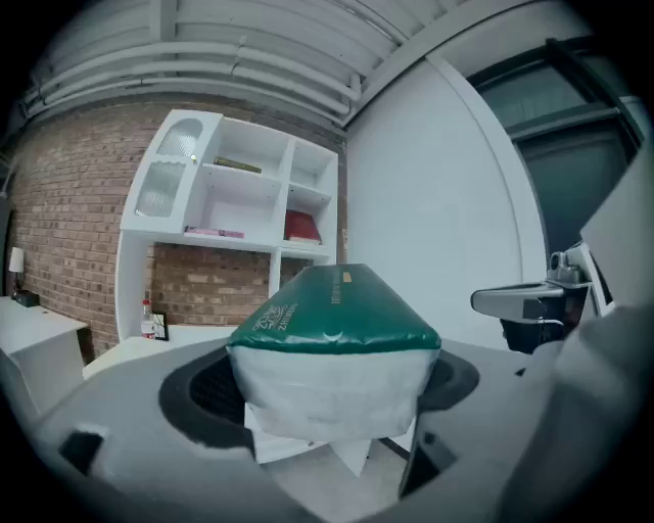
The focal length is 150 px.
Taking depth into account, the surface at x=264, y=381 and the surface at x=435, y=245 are 85.1 centimeters apart.
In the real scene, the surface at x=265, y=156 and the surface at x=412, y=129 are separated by 99.6 centimeters, point to point.
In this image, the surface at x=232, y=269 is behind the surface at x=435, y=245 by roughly 14.1 centimeters.
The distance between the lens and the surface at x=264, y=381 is 6.2 centimeters.
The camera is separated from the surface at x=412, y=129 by 76.3 centimeters.
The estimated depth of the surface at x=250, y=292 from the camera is 86.3 centimeters.
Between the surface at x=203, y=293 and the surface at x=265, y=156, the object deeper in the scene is the surface at x=265, y=156.
